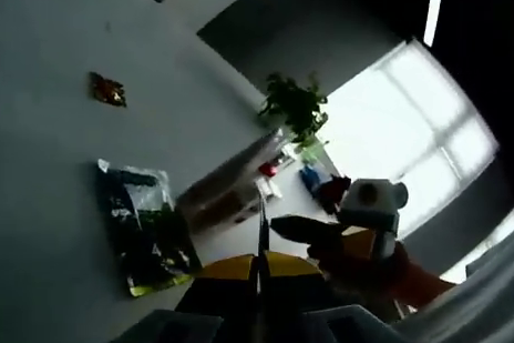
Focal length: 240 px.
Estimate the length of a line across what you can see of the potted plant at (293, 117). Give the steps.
Physical span ~ 31.6 cm
Edges: (293, 80), (293, 142)
Span in the image = 142 - 80 = 62 px
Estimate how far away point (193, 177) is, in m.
0.402
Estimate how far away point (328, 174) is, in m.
1.251
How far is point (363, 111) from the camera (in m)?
2.430
